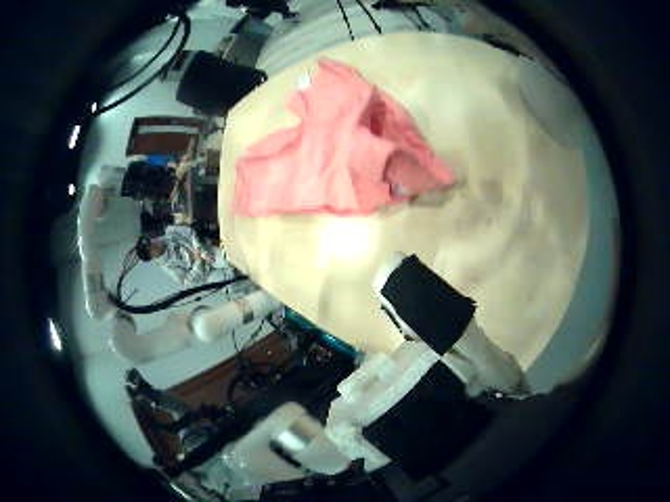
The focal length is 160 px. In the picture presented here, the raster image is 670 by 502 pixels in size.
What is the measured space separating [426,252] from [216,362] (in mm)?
1928

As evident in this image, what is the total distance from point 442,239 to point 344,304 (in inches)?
9.60

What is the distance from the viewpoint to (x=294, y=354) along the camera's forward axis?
0.42m

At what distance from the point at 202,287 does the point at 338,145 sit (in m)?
0.88

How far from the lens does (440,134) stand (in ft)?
0.58

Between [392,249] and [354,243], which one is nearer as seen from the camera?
[392,249]

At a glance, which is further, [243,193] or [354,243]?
[243,193]

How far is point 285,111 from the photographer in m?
0.34

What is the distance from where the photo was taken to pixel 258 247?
1.692 ft

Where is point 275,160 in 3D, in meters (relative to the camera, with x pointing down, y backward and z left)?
(-0.222, -0.359, 0.141)

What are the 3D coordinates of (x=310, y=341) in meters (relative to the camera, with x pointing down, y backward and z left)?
(0.316, -0.470, 0.064)

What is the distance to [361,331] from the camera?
335 millimetres

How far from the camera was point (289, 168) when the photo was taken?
1.110 ft

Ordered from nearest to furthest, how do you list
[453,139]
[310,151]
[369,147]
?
[369,147] → [453,139] → [310,151]

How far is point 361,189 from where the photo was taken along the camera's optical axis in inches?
7.52

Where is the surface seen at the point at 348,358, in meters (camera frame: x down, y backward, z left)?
(0.360, -0.436, -0.059)

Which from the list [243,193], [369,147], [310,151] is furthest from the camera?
[243,193]

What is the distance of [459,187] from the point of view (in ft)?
0.60

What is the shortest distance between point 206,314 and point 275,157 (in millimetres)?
493

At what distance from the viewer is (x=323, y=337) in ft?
1.60

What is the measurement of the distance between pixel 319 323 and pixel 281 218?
1.012ft

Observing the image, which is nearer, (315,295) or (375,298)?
(375,298)

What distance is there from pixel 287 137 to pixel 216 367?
1.90 metres
